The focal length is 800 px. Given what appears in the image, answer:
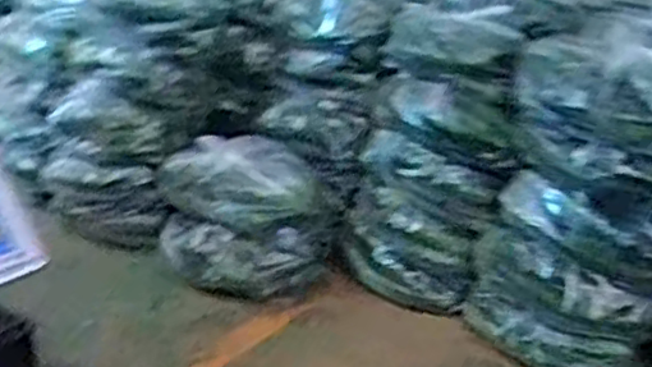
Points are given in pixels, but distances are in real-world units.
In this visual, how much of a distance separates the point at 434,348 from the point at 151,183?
0.728 metres

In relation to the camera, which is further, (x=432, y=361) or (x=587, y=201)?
(x=432, y=361)

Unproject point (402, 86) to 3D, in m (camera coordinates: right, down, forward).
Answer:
(0.171, -0.219, 1.798)

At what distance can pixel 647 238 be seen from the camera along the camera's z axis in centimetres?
150.6

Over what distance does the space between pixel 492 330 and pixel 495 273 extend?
0.119m

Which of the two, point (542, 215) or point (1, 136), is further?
point (1, 136)

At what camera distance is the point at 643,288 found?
1514mm

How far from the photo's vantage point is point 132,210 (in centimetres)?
190.9

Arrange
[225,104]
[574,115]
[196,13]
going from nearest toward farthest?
[574,115]
[196,13]
[225,104]

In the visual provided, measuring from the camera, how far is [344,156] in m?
1.860

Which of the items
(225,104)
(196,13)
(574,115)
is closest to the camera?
(574,115)

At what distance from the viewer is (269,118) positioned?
6.518 ft

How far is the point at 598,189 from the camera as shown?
4.868 feet

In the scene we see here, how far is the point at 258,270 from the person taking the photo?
1759mm

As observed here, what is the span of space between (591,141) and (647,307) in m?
0.334

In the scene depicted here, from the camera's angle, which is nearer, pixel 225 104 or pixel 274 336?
pixel 274 336

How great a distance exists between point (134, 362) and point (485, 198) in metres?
0.791

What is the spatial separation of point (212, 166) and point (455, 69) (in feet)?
1.847

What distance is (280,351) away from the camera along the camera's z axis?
66.44 inches

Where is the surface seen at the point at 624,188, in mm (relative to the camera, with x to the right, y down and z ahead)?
(555, 9, 1474)

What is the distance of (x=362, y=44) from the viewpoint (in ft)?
6.177

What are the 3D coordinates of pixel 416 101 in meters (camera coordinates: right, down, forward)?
(0.196, -0.178, 1.733)

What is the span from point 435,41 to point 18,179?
3.758 ft
